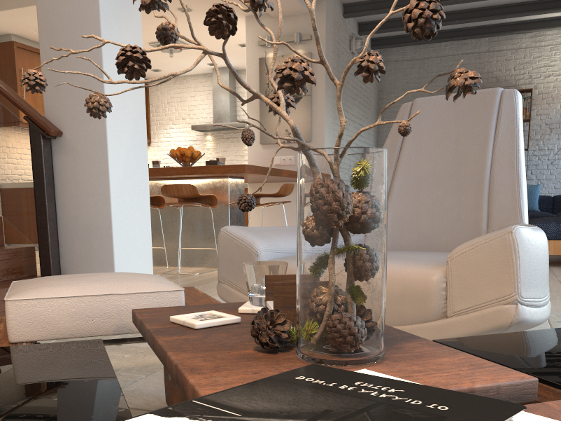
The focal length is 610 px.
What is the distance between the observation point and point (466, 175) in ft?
7.53

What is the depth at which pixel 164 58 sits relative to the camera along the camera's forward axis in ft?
32.5

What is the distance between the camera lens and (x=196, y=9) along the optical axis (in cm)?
755

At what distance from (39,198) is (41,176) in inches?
5.2

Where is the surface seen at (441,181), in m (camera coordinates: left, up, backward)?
(-0.59, 0.10, -2.35)

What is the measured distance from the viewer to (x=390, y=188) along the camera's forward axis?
96.5 inches

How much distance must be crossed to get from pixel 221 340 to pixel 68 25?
3274 mm

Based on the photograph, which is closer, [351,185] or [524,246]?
[351,185]

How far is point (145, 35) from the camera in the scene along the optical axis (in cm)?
858

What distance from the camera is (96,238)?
3716mm

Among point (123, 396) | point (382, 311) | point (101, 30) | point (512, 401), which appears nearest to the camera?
point (512, 401)

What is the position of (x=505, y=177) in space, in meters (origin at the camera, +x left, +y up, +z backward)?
(-0.78, 0.11, -2.20)

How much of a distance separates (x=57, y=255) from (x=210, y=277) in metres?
1.49

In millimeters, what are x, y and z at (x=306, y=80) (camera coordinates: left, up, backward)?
(-31, 156, -795)

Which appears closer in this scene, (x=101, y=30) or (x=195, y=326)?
(x=195, y=326)

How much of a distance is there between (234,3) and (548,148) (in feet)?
32.4

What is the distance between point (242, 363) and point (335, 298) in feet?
0.51

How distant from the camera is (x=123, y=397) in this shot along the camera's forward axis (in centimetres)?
87

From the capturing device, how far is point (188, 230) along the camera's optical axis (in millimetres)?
5845

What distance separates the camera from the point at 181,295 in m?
1.43

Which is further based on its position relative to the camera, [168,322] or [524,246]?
[524,246]

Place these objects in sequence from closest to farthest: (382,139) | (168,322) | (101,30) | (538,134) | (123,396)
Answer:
(123,396) → (168,322) → (101,30) → (538,134) → (382,139)

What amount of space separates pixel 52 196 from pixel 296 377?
3.59 m
